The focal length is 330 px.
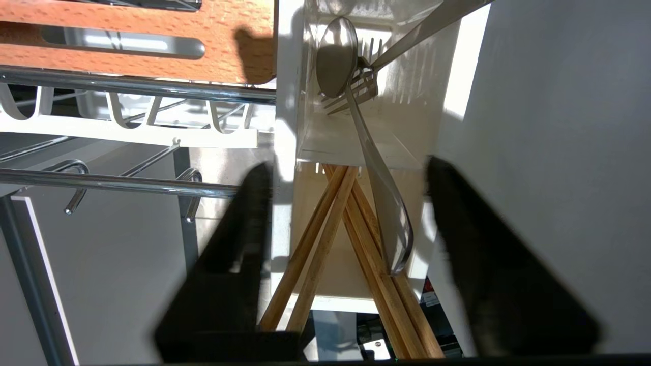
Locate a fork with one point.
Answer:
(366,86)

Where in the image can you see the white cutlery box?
(407, 122)

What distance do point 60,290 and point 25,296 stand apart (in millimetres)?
42

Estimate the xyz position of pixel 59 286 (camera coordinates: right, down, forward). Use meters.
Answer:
(-0.302, 0.114, 0.379)

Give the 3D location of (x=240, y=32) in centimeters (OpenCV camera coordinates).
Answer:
(-4.1, -7.7, 16.5)

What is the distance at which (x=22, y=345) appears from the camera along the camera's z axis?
337mm

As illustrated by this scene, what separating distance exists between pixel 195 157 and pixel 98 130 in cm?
48.7

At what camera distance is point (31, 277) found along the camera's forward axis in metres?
0.34

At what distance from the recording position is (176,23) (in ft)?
0.53

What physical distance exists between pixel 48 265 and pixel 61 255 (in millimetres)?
18

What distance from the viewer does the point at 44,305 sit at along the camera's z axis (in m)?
0.36

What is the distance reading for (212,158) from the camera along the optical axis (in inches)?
29.84

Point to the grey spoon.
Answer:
(379, 193)

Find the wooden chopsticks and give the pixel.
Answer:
(310, 244)

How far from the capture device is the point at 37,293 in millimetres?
352

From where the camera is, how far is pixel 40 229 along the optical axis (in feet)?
1.17

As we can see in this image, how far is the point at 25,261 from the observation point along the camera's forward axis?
1.113 ft
